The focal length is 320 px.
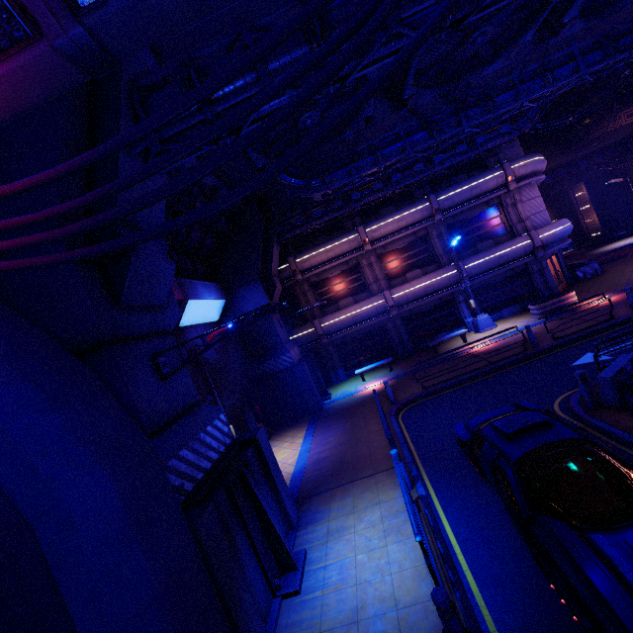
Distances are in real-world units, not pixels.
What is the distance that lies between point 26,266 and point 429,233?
21.5 meters

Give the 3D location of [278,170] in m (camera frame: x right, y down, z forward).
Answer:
(-0.36, -1.37, 2.97)

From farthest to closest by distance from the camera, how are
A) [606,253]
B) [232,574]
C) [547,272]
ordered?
1. [606,253]
2. [547,272]
3. [232,574]

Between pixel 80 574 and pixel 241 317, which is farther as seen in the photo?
pixel 241 317

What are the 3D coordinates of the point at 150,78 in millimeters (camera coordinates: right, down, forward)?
(-3229, -4636, 6168)

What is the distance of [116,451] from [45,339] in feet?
6.87

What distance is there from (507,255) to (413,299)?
20.9 ft

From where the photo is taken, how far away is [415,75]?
1191 centimetres

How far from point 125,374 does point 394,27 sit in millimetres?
8105

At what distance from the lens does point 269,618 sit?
6086 millimetres

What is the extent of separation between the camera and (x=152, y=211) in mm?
7211

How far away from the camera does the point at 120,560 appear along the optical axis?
149 inches

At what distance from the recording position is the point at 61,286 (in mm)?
5582

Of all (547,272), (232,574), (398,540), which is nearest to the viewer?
(232,574)

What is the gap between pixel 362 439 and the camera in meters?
12.1

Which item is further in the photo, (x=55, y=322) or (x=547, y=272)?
(x=547, y=272)

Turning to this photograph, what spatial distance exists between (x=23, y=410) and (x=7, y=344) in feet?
3.52

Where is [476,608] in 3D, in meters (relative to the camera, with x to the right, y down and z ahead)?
(2.56, 4.68, 5.07)

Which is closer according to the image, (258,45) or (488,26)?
(258,45)

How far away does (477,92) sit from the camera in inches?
524

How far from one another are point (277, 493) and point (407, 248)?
18.0 m

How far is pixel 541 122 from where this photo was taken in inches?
1010

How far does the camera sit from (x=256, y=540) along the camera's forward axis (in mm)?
6570
